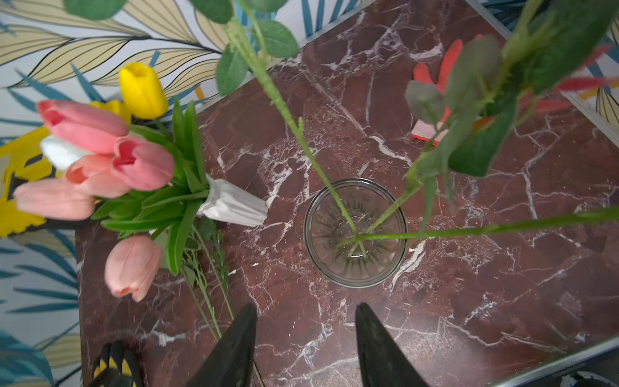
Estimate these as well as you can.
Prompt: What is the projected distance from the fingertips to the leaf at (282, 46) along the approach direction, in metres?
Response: 0.108 m

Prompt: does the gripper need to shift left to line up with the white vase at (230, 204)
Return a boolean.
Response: true

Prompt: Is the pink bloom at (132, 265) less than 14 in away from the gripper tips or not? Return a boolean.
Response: true

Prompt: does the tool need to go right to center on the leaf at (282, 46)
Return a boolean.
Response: false

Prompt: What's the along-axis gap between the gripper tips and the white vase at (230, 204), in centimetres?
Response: 22.7 cm

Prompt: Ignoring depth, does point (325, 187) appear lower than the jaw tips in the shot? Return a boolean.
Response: false

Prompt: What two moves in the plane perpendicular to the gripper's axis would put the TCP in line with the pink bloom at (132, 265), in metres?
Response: left: 0.132 m and down: 0.033 m

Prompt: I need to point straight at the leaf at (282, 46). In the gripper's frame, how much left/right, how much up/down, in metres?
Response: left: 0.016 m and up: 0.104 m

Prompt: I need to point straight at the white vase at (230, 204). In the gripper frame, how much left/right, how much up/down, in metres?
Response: left: 0.115 m and down: 0.080 m

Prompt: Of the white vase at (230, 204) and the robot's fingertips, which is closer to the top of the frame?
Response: the white vase at (230, 204)

